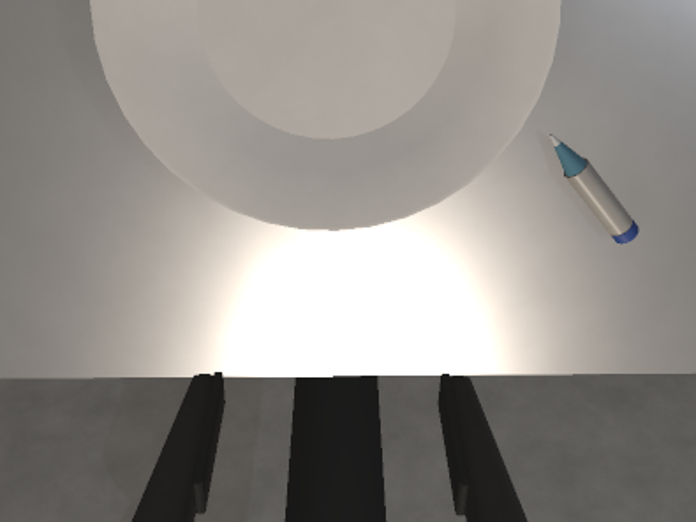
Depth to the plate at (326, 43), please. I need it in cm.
~41.3 centimeters
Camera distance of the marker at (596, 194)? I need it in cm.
~45.2 centimeters
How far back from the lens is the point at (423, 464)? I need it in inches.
~37.1 inches
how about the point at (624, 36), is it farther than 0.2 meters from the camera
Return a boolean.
True
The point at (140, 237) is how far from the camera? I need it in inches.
~19.1 inches
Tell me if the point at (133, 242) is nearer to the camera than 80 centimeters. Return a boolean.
True
